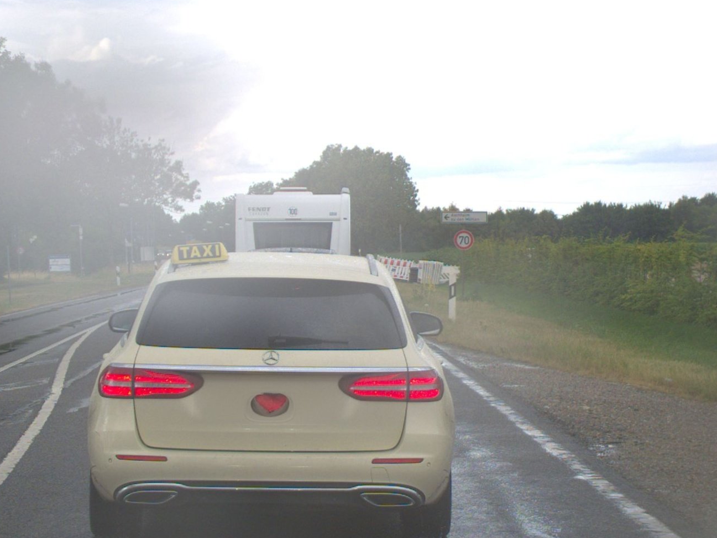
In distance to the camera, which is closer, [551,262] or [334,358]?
[334,358]

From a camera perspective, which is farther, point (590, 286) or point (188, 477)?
point (590, 286)

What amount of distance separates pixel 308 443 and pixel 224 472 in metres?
0.41

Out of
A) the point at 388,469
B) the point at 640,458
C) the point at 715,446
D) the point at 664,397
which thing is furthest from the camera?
the point at 664,397

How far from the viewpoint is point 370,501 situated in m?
8.58

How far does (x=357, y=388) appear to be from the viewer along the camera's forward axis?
28.4 ft

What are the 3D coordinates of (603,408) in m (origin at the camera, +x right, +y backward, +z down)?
(2.43, -18.90, 1.38)

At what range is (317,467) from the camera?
8.64m

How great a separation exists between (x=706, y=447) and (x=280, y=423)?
725 cm

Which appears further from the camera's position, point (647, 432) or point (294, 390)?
point (647, 432)

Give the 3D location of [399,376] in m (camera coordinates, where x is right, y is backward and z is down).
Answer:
(0.19, -8.70, 0.49)

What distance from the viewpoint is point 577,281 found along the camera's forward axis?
53.9 metres

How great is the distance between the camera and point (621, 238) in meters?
48.0

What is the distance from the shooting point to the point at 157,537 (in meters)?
8.62

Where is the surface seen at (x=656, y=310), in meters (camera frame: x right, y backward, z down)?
(6.63, -42.41, 0.91)

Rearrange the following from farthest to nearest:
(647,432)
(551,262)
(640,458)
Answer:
1. (551,262)
2. (647,432)
3. (640,458)

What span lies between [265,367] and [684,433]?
8910 millimetres

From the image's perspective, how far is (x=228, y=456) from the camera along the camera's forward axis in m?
8.65

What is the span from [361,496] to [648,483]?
4472 mm

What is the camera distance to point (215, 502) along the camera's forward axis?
28.0 feet

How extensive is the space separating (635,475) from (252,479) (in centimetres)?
509

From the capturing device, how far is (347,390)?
8.70 m

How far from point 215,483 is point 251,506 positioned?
0.20m
